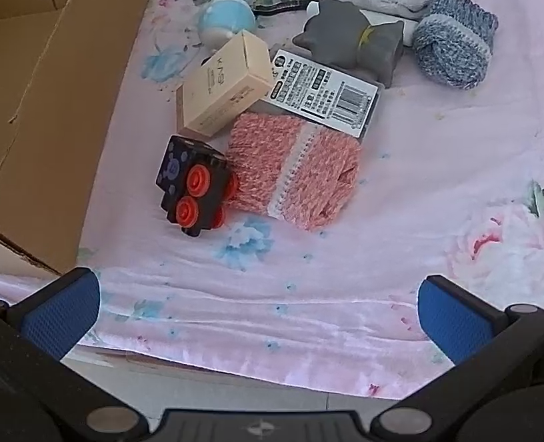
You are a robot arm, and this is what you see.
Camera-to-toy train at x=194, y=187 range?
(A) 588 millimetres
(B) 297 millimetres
(B) 297 millimetres
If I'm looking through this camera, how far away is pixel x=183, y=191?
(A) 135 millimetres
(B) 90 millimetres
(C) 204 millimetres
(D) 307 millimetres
(D) 307 millimetres
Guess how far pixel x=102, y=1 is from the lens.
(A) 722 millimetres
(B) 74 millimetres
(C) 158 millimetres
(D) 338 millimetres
(D) 338 millimetres
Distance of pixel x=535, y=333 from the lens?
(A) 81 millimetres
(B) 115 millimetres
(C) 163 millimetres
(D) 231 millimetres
(A) 81 millimetres
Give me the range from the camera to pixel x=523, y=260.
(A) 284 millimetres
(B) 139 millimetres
(A) 284 millimetres
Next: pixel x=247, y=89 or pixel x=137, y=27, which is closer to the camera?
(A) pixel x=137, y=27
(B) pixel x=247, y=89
(B) pixel x=247, y=89
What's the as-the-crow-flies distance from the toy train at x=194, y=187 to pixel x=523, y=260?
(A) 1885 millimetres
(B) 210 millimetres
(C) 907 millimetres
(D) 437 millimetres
(B) 210 millimetres
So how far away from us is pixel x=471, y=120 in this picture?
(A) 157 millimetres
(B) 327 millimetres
(B) 327 millimetres
